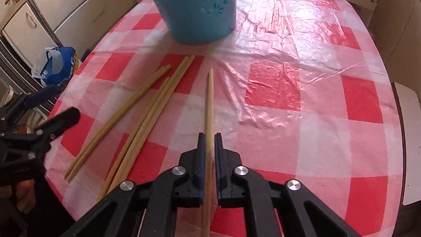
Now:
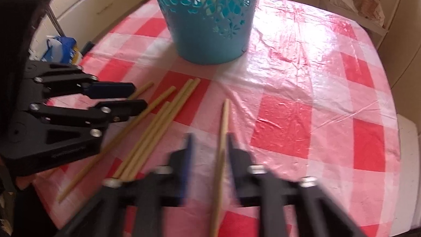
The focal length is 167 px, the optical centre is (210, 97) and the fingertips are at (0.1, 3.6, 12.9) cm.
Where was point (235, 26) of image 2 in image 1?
[219, 6]
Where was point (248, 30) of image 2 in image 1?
[233, 11]
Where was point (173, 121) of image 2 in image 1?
[174, 92]
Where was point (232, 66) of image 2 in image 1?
[222, 42]
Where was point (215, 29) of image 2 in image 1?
[202, 10]
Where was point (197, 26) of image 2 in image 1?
[186, 10]
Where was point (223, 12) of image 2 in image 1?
out of view
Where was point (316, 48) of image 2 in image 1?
[299, 20]
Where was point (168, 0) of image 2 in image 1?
out of view
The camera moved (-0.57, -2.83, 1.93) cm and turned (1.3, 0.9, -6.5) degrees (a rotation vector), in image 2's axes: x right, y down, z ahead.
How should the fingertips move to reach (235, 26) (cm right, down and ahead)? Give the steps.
Match in image 1: (219, 6)
Lens distortion: too large to triangulate
Estimated depth ≈ 15.3 cm
Right of the camera ≈ 2.4 cm
Down from the camera ≈ -7.1 cm
From the fingertips = (right, down, depth) - fingertips = (2.4, -7.1, 15.3) - (0.1, 3.6, 12.9) = (2.3, -10.7, 2.4) cm
Between the fingers? no
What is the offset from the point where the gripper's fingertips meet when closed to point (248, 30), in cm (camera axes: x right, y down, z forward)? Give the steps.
Match in image 1: (233, 11)
Lens distortion: too large to triangulate
Estimated depth ≈ 17.4 cm
Right of the camera ≈ 4.3 cm
Down from the camera ≈ -7.5 cm
From the fingertips = (right, down, depth) - fingertips = (4.3, -7.5, 17.4) - (0.1, 3.6, 12.9) = (4.2, -11.1, 4.5) cm
Between the fingers? no
